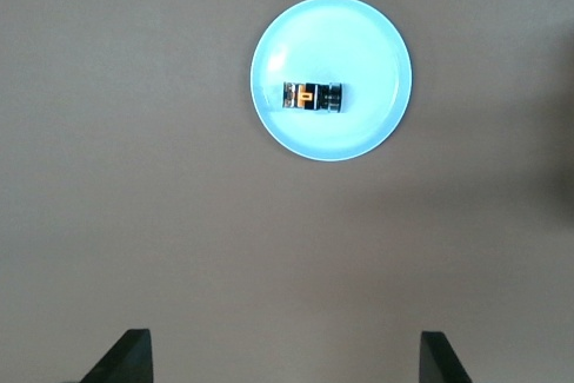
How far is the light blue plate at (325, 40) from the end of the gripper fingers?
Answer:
16.9 in
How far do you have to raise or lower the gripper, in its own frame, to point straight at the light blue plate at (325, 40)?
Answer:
up by 7.7 in
